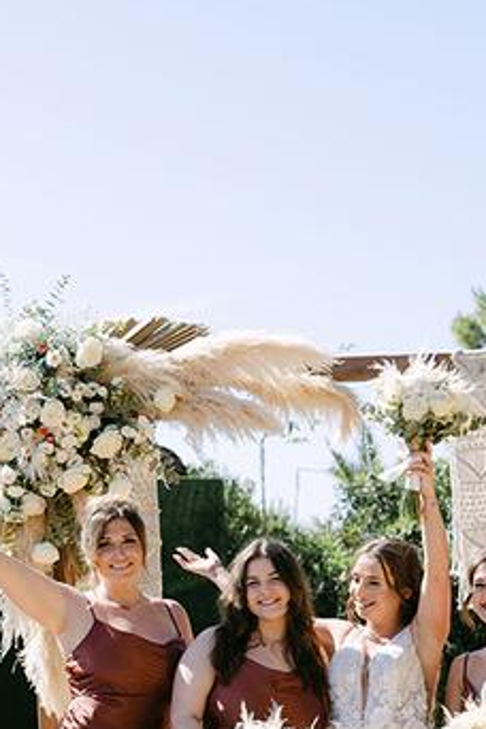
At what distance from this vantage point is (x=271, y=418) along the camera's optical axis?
21.4 feet

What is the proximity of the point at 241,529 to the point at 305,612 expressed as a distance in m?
9.96

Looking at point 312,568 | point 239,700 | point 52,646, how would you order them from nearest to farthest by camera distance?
point 239,700
point 52,646
point 312,568

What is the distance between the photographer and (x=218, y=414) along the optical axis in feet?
21.3

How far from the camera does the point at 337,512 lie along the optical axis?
15280mm

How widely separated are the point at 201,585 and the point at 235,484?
9.63 feet

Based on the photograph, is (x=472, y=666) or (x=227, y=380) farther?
(x=227, y=380)

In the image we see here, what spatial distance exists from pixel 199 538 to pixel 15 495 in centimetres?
707

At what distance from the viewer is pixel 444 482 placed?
14.1 meters

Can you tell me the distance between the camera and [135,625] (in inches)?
216

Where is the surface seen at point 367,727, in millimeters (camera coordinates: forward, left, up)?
(5176, -431, -1256)

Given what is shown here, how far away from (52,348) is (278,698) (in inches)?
73.4

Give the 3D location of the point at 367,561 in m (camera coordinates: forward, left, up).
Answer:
(5.33, -0.44, -0.70)

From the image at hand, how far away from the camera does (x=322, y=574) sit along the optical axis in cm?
1478

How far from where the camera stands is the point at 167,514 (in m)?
12.8

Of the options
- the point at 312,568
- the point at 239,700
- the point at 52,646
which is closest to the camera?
the point at 239,700

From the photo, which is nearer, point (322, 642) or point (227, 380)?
point (322, 642)

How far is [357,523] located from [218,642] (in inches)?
387

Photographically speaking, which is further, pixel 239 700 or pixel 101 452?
pixel 101 452

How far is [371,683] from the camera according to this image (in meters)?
5.25

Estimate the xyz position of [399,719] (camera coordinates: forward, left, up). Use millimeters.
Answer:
(5191, -543, -1230)

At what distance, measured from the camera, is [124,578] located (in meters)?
5.55

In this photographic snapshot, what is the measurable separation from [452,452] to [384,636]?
199 centimetres
